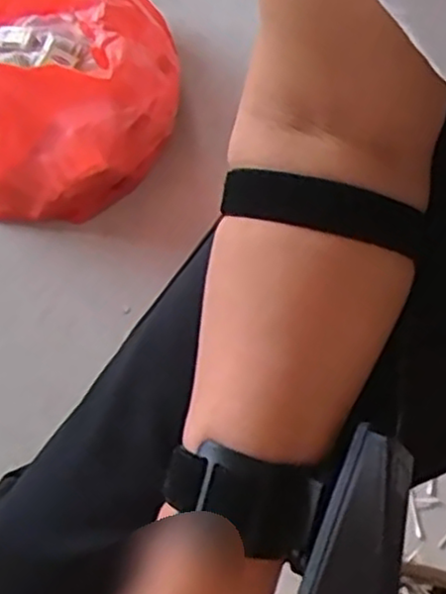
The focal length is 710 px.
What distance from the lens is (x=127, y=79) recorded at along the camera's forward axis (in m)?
0.857

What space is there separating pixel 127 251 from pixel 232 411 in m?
0.656

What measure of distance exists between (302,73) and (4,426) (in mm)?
643

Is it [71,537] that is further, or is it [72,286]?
[72,286]

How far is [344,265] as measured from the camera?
288 mm

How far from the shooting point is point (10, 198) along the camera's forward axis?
89.4 centimetres

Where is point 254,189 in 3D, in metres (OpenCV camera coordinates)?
(0.014, -0.048, 0.315)

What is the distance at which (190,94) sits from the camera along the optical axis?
1.025 m

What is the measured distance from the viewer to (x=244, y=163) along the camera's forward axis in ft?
0.968

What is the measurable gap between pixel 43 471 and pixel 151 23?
0.744m

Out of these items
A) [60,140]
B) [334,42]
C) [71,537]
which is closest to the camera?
[334,42]

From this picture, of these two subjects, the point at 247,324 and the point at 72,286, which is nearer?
the point at 247,324

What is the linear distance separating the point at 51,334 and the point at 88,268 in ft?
0.319

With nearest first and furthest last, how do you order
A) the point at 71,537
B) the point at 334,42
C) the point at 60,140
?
the point at 334,42, the point at 71,537, the point at 60,140

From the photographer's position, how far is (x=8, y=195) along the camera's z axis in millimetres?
889

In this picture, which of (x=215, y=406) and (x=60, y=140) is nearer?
(x=215, y=406)

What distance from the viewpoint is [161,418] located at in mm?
318

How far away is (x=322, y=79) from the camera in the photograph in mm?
275

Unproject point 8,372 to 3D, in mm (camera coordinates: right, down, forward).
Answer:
(-252, 88, 848)

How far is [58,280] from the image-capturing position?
0.910 meters

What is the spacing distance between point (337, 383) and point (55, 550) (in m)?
0.140

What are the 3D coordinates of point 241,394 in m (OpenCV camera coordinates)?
(0.007, 0.037, 0.281)

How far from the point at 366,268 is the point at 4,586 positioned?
0.676 feet
